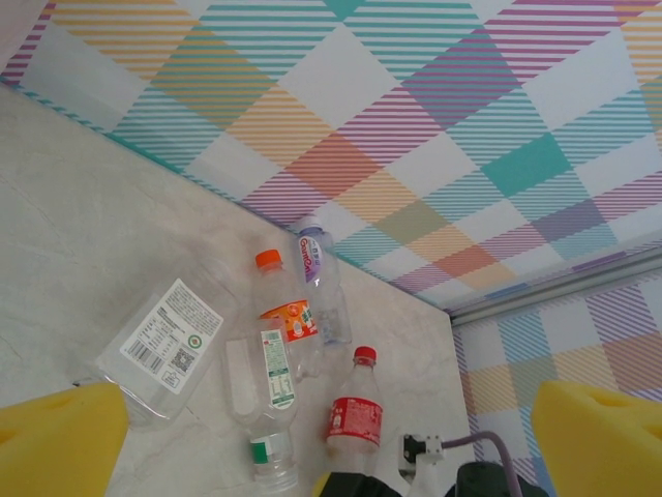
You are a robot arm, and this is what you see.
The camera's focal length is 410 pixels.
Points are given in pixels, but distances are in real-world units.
[INFO] Euclidean distance point x=487, y=175 to point x=144, y=137: 0.422 meters
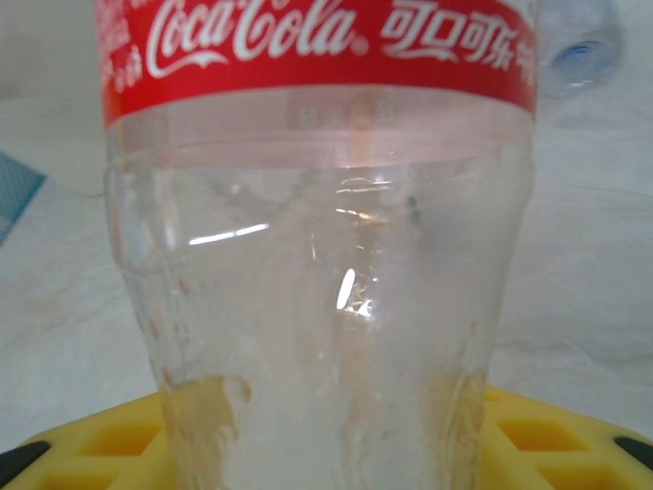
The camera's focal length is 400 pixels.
[INFO] Euclidean distance point x=623, y=95 to point x=141, y=354: 0.403 meters
